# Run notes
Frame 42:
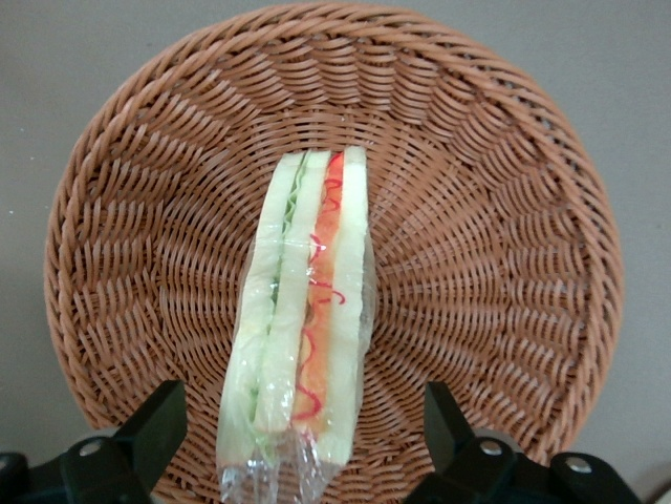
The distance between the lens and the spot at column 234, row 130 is 232 millimetres.
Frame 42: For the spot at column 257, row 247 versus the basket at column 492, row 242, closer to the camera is the spot at column 257, row 247.
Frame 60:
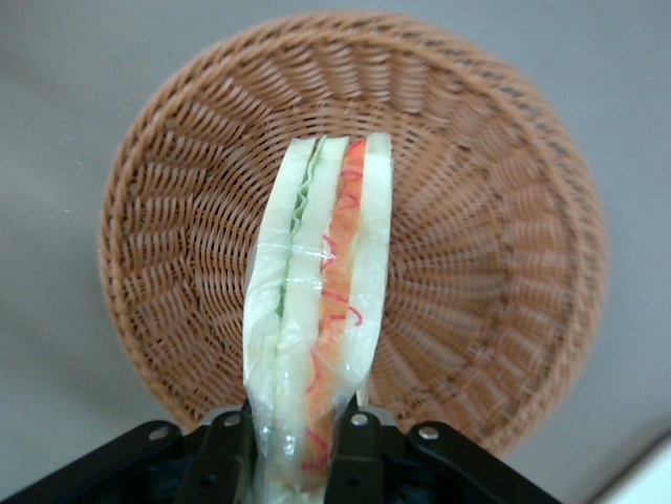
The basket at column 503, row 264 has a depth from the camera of 260 millimetres.
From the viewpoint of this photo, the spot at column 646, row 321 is 276 millimetres away.
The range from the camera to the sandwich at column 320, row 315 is 138 millimetres.
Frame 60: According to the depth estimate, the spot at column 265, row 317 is 138 millimetres from the camera.
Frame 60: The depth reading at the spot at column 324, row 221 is 152 millimetres.
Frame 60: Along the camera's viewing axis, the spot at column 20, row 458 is 375 millimetres out.
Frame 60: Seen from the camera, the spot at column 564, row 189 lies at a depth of 203 millimetres.
